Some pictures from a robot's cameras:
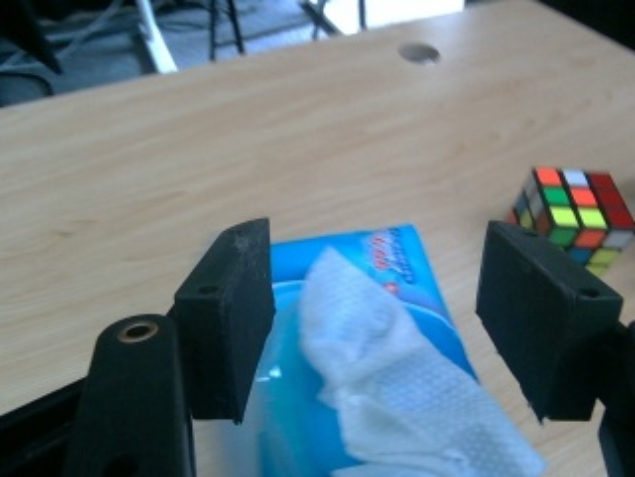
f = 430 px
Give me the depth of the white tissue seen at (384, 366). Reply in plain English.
I'd estimate 184 millimetres.
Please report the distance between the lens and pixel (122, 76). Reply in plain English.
Close to 1593 millimetres.
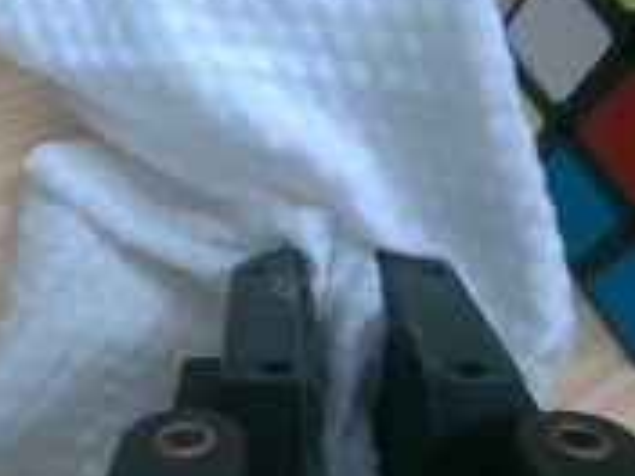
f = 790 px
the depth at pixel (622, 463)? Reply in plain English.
I'd say 62 millimetres.
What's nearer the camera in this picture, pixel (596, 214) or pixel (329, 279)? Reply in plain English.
Pixel (329, 279), by the look of it.
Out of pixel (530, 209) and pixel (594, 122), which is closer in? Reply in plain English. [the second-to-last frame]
The nearer one is pixel (530, 209).
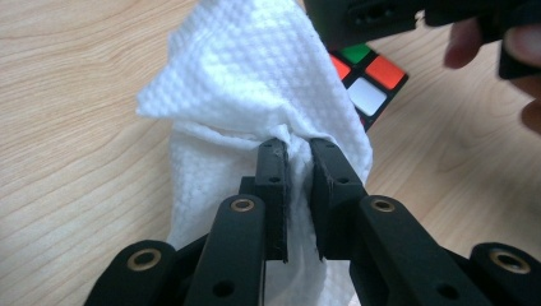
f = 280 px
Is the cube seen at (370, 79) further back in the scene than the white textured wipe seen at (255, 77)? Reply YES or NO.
YES
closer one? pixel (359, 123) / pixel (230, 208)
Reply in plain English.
Pixel (230, 208), by the look of it.
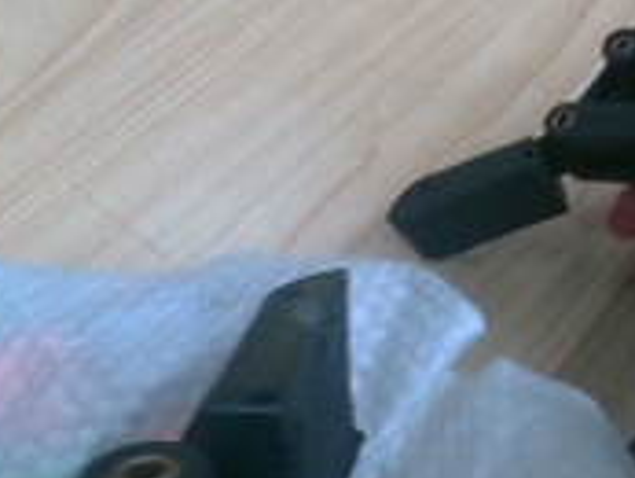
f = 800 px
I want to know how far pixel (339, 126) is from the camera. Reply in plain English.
Depth: 231 millimetres.
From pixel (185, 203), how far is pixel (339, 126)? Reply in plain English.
Approximately 50 millimetres.
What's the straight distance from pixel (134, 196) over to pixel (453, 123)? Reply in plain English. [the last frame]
roughly 94 millimetres
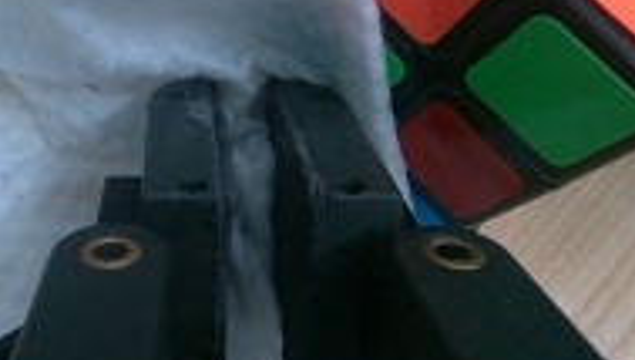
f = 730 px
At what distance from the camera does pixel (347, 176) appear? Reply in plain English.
Approximately 69 millimetres.
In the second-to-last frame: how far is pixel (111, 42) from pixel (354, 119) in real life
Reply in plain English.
My estimate is 70 millimetres.
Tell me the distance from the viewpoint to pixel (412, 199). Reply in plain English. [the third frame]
Approximately 160 millimetres.
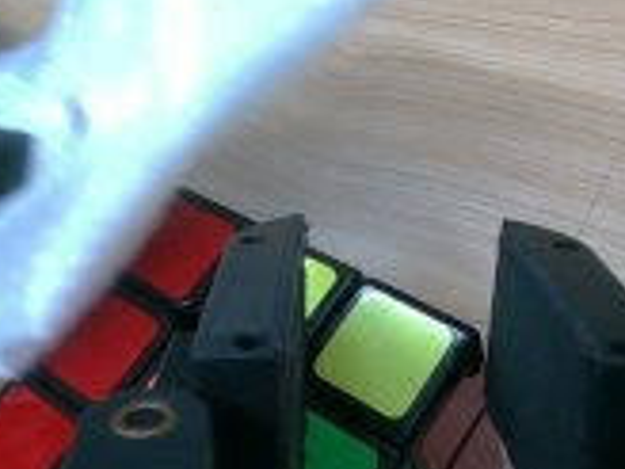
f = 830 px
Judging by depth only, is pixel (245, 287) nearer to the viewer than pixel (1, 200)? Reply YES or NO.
YES
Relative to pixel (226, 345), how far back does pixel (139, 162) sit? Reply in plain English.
Depth difference is 48 millimetres.
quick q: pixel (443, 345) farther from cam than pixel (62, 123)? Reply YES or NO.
NO
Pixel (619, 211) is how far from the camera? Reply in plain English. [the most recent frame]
Maybe 173 millimetres.
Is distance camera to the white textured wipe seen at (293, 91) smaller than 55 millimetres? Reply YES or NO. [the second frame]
NO
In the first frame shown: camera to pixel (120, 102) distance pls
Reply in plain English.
Around 453 millimetres.
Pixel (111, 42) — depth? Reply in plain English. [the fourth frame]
236 millimetres, roughly.
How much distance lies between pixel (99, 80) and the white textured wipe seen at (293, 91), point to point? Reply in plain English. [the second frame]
Estimated: 23 millimetres.
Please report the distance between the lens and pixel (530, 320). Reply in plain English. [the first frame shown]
Depth: 81 millimetres.
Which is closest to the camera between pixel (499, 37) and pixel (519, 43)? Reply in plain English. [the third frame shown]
Going with pixel (519, 43).
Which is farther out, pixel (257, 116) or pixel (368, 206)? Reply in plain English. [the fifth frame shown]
Pixel (257, 116) is the more distant one.
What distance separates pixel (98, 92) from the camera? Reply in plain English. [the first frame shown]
Roughly 464 millimetres.
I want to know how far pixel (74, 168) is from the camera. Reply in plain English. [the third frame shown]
That's 135 millimetres.
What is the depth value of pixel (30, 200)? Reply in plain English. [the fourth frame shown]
Maybe 205 millimetres.
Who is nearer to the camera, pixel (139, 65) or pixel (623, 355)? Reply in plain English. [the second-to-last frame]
Pixel (139, 65) is closest.
